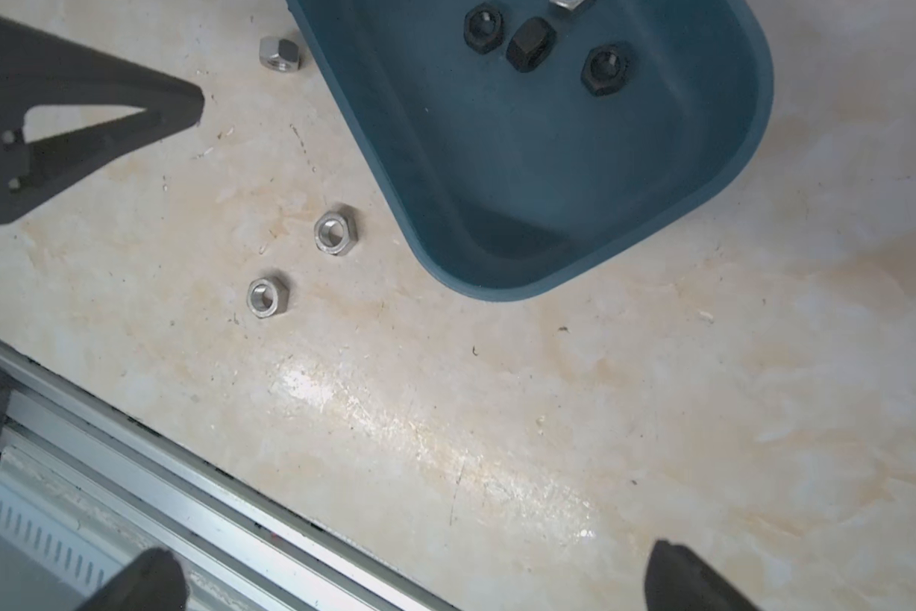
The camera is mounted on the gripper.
- Which direction, right or left, must x grow across the image so that the silver nut @ [334, 233] gets a smaller x than the black nut @ [533, 40]?
- right
- If the black nut @ [533, 40] were moved across to the opposite side of the gripper, which way would it go in the image, left or right?
- left
- If the gripper ignored the item closer to the image's bottom edge, which of the black nut @ [533, 40] or the silver nut @ [334, 233] would it pick?
- the black nut
- If a banner gradually covered the image from the top down, which of the silver nut @ [334, 233] or the black nut @ [533, 40] would be hidden first?
- the black nut
